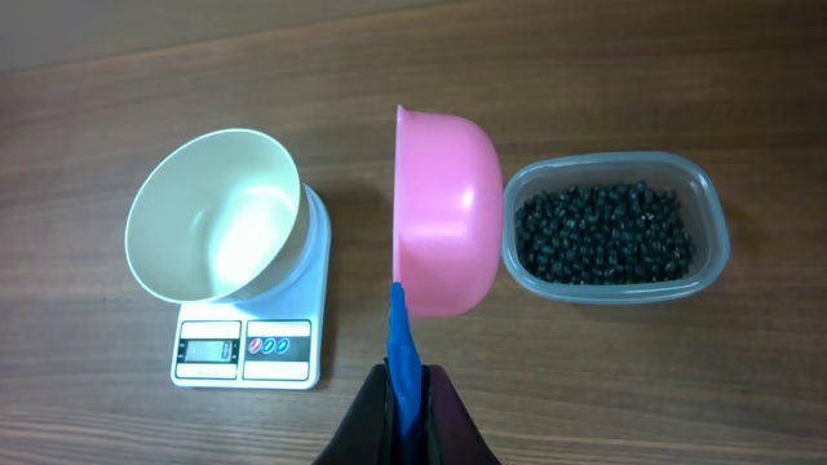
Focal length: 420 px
in the cam frame, jaws up or down toward the pink scoop
In image space, the end effector points at the pink scoop after moving up.

After a 0.71 in push forward along its pointing axis, is the end effector still shy of the pink scoop? (yes/no)
yes

Check whether the bowl seen at column 664, row 168 lies right of the TCP. (yes/no)
yes

How far should the end effector advance along its axis to be level with the white scale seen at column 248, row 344?
Depth-wise, along the approach, the white scale lies in front of the fingers by 9.6 in.

what's the forward distance to the bowl seen at column 664, row 168 from the fingertips along the tool axis
Only counting the approach direction, the bowl seen at column 664, row 168 is forward of the fingertip plane by 10.1 in.

Left/right offset of the white scale with respect to the end effector?
Laterally, the white scale lies away from the gripper tips by 6.1 in to the left.

